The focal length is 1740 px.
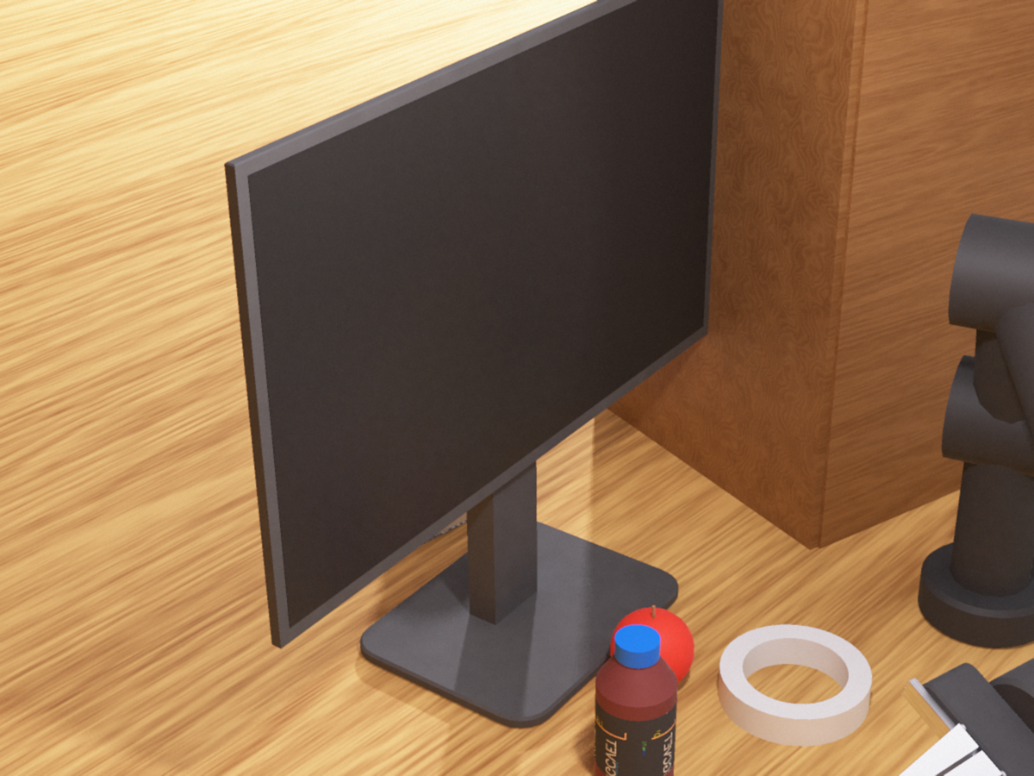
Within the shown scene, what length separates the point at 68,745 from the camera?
1.228m

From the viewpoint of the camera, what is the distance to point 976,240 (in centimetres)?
115.5

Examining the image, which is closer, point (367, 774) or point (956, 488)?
point (367, 774)

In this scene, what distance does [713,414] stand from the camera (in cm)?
149.2

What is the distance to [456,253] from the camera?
3.705ft

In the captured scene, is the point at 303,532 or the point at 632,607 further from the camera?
the point at 632,607

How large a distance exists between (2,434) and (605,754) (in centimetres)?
72.3

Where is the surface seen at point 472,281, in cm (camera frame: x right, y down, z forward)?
(-2.9, -7.0, 115.4)

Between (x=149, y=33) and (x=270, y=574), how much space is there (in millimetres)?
1770

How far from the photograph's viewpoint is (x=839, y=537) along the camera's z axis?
1439mm

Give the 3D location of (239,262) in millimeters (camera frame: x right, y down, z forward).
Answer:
(-154, -70, 967)

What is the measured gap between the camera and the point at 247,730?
1.240 meters

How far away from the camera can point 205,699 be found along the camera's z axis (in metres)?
1.270

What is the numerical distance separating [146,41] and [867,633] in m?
1.690

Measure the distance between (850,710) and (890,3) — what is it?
495 mm

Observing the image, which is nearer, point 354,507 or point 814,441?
point 354,507

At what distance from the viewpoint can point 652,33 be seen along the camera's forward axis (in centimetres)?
125.3
